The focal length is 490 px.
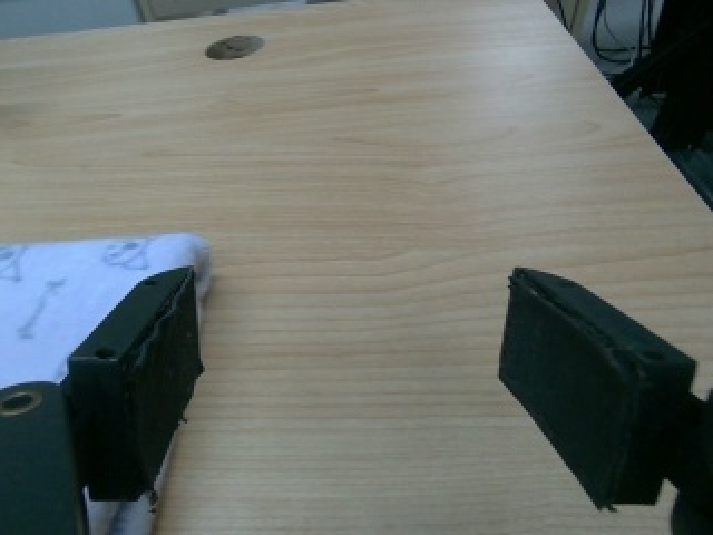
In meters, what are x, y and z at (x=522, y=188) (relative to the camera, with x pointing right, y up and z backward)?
(0.077, 0.037, -0.236)

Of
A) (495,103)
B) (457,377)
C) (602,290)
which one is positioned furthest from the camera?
(495,103)

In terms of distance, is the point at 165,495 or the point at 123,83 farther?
the point at 123,83

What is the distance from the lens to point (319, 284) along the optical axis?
0.653 ft

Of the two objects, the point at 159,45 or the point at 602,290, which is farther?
the point at 159,45

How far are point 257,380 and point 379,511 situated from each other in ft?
0.20

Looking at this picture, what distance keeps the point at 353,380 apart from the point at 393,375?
14 mm

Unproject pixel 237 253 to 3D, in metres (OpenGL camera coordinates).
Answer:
(-0.054, 0.007, -0.215)

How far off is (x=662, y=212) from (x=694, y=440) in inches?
7.02

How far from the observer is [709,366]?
6.52 inches

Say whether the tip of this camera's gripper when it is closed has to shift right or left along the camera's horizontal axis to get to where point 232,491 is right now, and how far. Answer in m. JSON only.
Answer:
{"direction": "left", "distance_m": 0.035}

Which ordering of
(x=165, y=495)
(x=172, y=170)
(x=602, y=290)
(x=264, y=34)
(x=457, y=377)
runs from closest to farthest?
(x=165, y=495) < (x=457, y=377) < (x=602, y=290) < (x=172, y=170) < (x=264, y=34)

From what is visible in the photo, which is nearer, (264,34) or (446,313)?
(446,313)

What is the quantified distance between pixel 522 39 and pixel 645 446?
13.70 inches

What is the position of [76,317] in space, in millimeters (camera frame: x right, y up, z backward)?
(-96, -17, -158)

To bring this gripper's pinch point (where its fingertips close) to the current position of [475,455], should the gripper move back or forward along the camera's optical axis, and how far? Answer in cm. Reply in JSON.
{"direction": "forward", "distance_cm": 3.5}

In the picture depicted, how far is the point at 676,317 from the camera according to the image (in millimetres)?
179

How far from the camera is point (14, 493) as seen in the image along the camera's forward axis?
0.05 meters

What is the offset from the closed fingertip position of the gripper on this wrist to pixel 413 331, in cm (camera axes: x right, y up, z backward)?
(2.3, -1.7, -6.8)

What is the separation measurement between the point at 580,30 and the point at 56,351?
155.0cm

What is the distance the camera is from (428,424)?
155 mm

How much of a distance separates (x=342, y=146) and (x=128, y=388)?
0.738 feet

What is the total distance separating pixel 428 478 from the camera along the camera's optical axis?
14.3cm

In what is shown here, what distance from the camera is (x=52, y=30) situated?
128.0cm

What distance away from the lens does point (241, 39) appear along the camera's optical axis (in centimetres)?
39.8

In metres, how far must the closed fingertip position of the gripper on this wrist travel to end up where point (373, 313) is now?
0.08

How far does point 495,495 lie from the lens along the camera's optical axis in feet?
0.46
